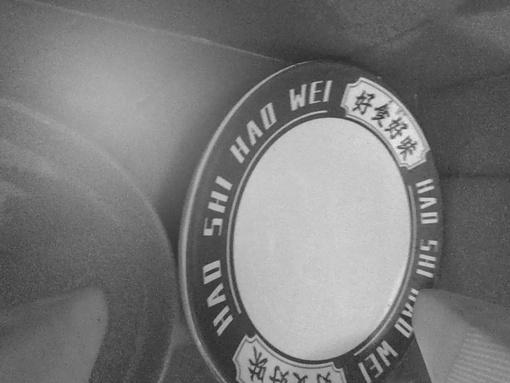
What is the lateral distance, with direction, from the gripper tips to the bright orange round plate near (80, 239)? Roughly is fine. About 66 millimetres to the left.
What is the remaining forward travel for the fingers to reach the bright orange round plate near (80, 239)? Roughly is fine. Roughly 24 millimetres ahead of the tips.
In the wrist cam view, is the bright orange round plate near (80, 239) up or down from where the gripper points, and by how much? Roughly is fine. Go 6 millimetres up.
